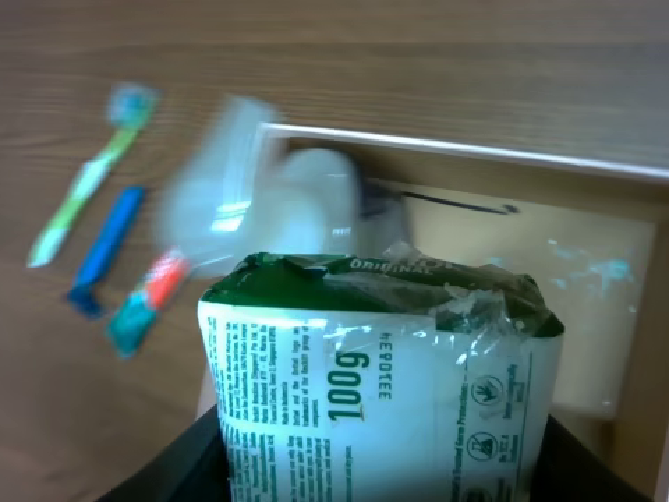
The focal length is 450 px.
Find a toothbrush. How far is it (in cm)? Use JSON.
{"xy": [133, 102], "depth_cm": 38.7}
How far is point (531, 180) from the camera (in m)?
0.206
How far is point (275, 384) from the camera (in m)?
0.069
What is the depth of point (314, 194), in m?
0.184
